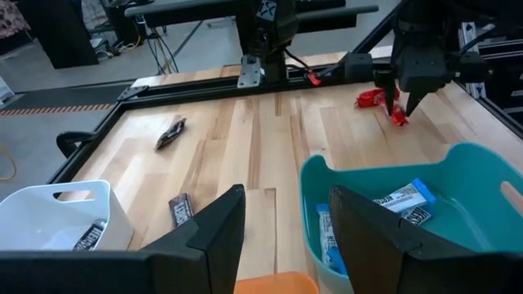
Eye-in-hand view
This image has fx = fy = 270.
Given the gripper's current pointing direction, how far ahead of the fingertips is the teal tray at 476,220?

5.8 in

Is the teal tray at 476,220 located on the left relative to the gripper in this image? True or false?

False

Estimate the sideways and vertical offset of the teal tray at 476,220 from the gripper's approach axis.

Right 8.7 in, down 4.5 in

